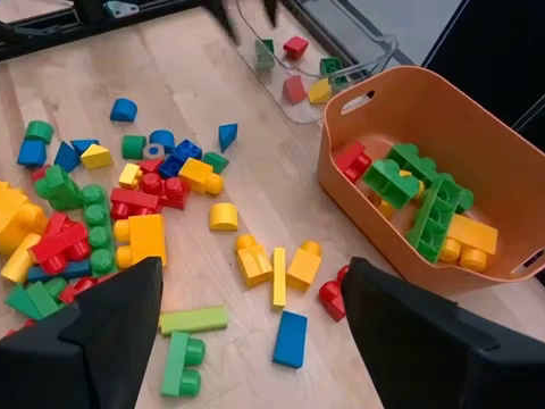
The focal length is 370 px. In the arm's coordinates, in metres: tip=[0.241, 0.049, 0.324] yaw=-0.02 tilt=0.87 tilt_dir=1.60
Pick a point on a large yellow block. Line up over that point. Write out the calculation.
Large yellow block: at (305, 260)
Going straight down, the gripper lands at: (248, 373)
Offset right in the image ≈ 0.073 m
Offset up in the image ≈ 0.122 m
Image right, in the arm's axes = (cos(yaw), sin(yaw)) = (cos(-0.02), sin(-0.02)) = (1.000, -0.020)
Image up, in the arm's axes = (-sin(yaw), cos(yaw)) = (0.020, 1.000)
Move = offset right * image right + offset up * image up = 0.073 * (1.000, -0.020) + 0.122 * (0.020, 1.000) = (0.075, 0.121) m
Goal = tip + move = (0.241, 0.049) + (0.075, 0.121) = (0.316, 0.170) m
Length of the move = sqrt(0.075^2 + 0.121^2) = 0.142 m
Lined up before moving (within 0.02 m)? 0.142 >= 0.02, so no
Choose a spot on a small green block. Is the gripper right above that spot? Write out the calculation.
Small green block: at (18, 300)
Going straight down, the gripper lands at: (248, 373)
Offset right in the image ≈ -0.254 m
Offset up in the image ≈ 0.070 m
Image right, in the arm's axes = (cos(yaw), sin(yaw)) = (cos(-0.02), sin(-0.02)) = (1.000, -0.020)
Image up, in the arm's axes = (-sin(yaw), cos(yaw)) = (0.020, 1.000)
Move = offset right * image right + offset up * image up = -0.254 * (1.000, -0.020) + 0.070 * (0.020, 1.000) = (-0.253, 0.075) m
Goal = tip + move = (0.241, 0.049) + (-0.253, 0.075) = (-0.012, 0.124) m
Length of the move = sqrt((-0.253)^2 + 0.075^2) = 0.264 m
Lined up (within 0.02 m)? 0.264 >= 0.02, so no
